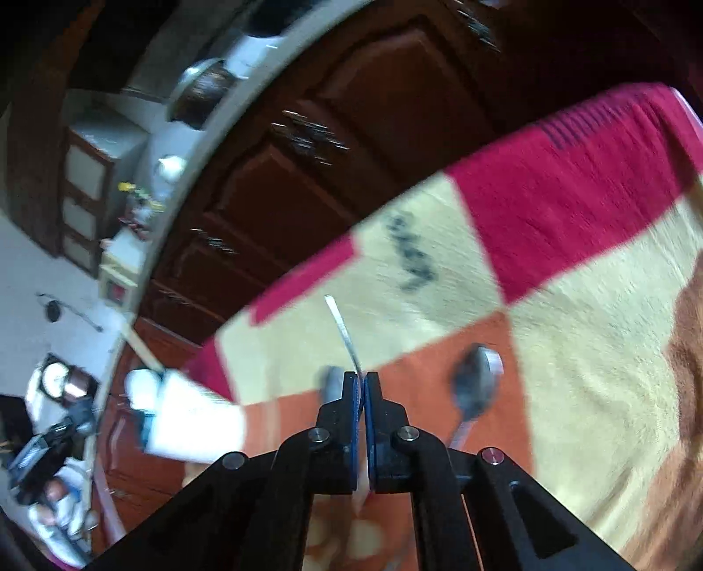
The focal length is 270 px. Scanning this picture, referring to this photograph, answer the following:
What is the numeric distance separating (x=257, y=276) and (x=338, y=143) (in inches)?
19.87

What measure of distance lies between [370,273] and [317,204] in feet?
1.583

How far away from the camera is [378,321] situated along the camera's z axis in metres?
0.204

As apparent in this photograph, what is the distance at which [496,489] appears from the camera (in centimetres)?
5.1

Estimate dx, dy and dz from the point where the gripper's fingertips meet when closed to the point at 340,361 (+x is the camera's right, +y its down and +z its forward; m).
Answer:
(-0.013, 0.005, 0.098)

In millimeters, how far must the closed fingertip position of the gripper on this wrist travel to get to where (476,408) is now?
72

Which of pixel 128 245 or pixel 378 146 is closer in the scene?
pixel 378 146

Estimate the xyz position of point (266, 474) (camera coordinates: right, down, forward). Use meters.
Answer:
(-0.024, 0.044, 0.062)

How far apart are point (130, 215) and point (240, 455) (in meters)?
1.456

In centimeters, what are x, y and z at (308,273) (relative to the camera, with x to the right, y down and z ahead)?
(-4.1, -3.5, 23.9)

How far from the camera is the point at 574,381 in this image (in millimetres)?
103

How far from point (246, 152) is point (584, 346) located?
0.642 metres

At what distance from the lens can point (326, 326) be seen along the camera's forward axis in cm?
23.3

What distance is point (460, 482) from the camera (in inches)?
2.44

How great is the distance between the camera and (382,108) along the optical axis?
413 mm

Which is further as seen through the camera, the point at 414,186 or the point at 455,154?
the point at 414,186

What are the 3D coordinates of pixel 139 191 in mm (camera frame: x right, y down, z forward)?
(-833, -470, 723)

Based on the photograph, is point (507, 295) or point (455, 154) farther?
point (455, 154)

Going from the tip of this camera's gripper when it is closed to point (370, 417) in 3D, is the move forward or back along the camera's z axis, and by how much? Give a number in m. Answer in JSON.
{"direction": "back", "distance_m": 0.041}

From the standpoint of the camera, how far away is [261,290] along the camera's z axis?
2.921ft

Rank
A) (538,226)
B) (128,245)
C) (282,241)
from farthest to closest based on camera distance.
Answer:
(128,245) → (282,241) → (538,226)

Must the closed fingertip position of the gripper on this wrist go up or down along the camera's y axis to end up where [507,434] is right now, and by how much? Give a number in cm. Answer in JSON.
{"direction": "down", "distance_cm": 2.9}

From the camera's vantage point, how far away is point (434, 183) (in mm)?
166

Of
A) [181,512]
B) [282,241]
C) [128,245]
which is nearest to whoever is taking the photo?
[181,512]

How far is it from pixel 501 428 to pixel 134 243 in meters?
1.665

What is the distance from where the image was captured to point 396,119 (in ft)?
1.414

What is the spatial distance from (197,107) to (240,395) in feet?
2.465
